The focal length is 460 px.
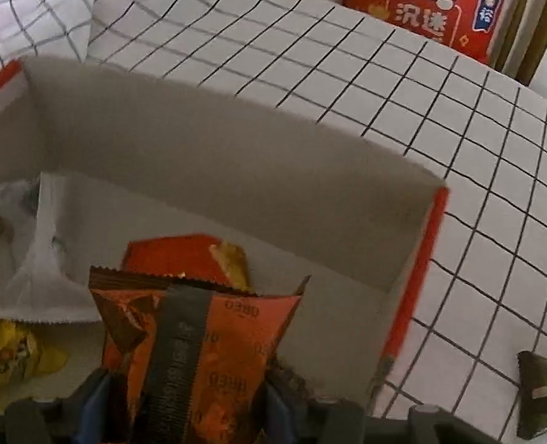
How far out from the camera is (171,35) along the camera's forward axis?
1.490 ft

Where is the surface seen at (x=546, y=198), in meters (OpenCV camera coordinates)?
(0.239, -0.027, 0.348)

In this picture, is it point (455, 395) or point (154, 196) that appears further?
point (154, 196)

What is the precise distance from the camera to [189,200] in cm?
30.3

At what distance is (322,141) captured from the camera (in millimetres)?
226

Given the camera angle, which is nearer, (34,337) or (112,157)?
(34,337)

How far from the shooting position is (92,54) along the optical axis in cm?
43.6

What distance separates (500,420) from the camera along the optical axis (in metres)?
0.242

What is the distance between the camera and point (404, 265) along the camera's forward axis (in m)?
0.249

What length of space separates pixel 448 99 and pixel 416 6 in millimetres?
551

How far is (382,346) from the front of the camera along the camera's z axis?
167 mm

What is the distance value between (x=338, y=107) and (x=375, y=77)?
0.066m

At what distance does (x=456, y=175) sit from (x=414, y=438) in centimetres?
31.3

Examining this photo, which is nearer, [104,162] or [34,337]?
[34,337]

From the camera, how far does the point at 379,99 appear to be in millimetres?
401

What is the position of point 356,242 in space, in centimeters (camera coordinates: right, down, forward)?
(4.8, 1.1, 26.4)

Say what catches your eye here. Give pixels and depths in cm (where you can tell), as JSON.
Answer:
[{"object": "clear white wrapper", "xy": [41, 277]}, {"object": "white grid-pattern tablecloth", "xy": [505, 196], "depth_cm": 34.5}, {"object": "yellow candy", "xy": [17, 355], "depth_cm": 21.7}, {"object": "orange foil snack packet", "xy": [196, 345], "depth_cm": 11.1}]

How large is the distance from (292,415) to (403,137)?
0.319 metres
